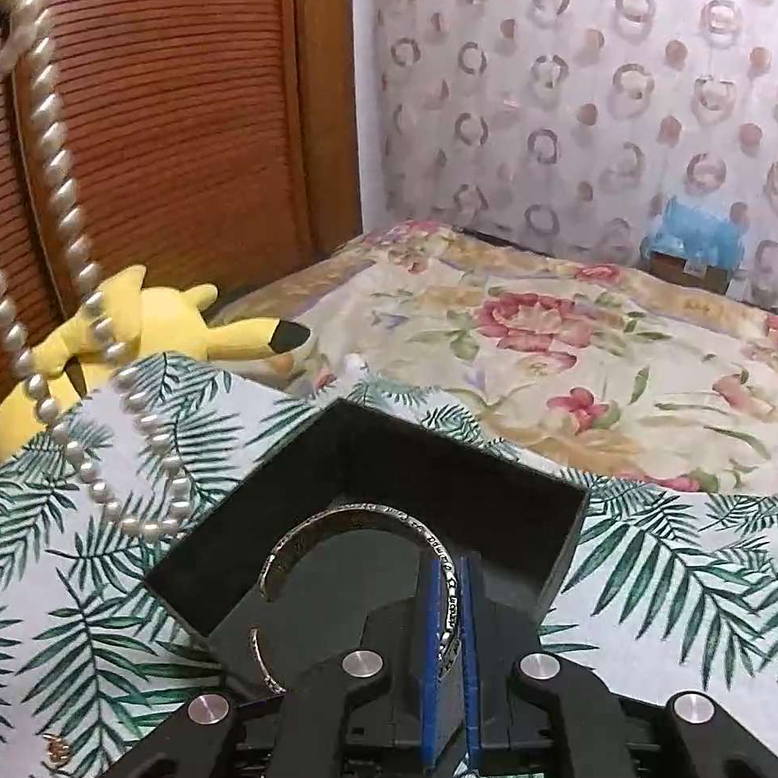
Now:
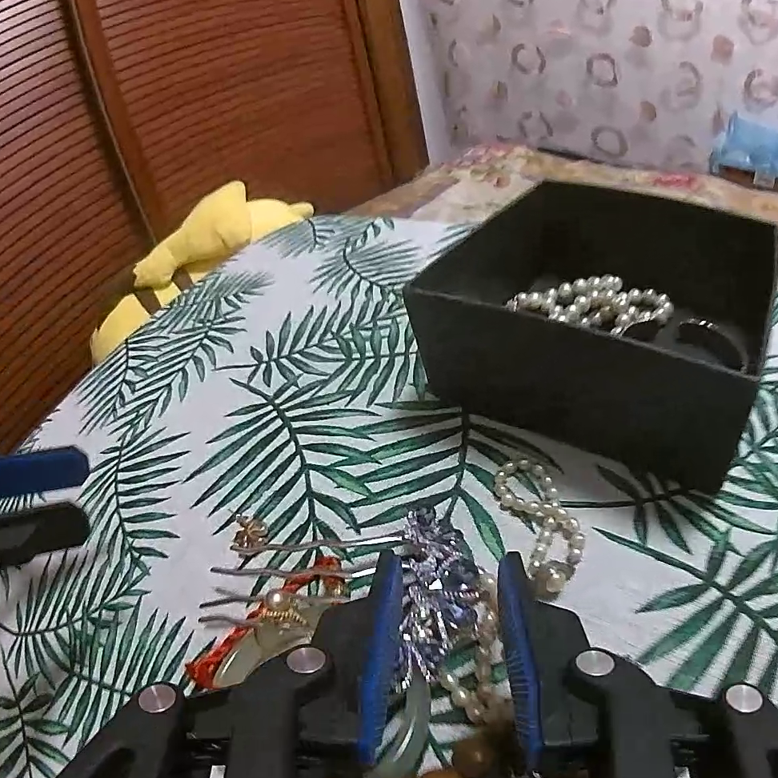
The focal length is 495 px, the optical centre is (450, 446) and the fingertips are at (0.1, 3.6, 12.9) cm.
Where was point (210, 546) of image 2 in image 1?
[33, 745]
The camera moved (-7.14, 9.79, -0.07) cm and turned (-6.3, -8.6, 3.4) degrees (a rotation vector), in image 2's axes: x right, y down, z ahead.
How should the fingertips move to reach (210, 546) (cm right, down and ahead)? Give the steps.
In image 1: (33, 745)
Lens distortion: too large to triangulate
Estimated depth ≈ 18.4 cm
Right of the camera ≈ -9.9 cm
Down from the camera ≈ 4.1 cm
Offset = (right, down, depth) - fingertips = (-9.9, 4.1, 18.4) - (0.1, 3.6, 12.9) = (-10.0, 0.5, 5.5) cm
Would the fingertips close on that exact spot? no
